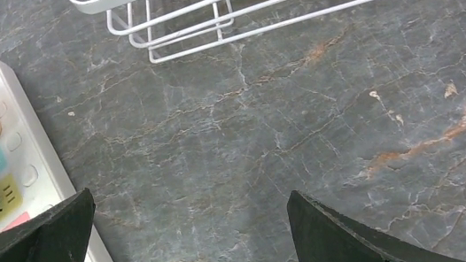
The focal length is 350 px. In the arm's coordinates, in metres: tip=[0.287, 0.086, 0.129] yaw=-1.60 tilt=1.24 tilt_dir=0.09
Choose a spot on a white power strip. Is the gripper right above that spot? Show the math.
White power strip: pixel (30, 178)
Going straight down, the gripper lands at: (243, 233)
Gap right in the image ≈ -0.173 m
Gap up in the image ≈ 0.049 m
Image right, in the arm's axes = (cos(yaw), sin(yaw)) = (cos(-1.60), sin(-1.60)) = (-0.029, -1.000)
Image up, in the arm's axes = (-sin(yaw), cos(yaw)) = (1.000, -0.029)
Move = gap right × image right + gap up × image up = -0.173 × (-0.029, -1.000) + 0.049 × (1.000, -0.029) = (0.054, 0.172) m
Target = tip + move = (0.287, 0.086) + (0.054, 0.172) = (0.341, 0.258) m
Distance to move = √(0.054² + 0.172²) = 0.180 m
Lined up (within 0.02 m)? 0.180 ≥ 0.02, so no
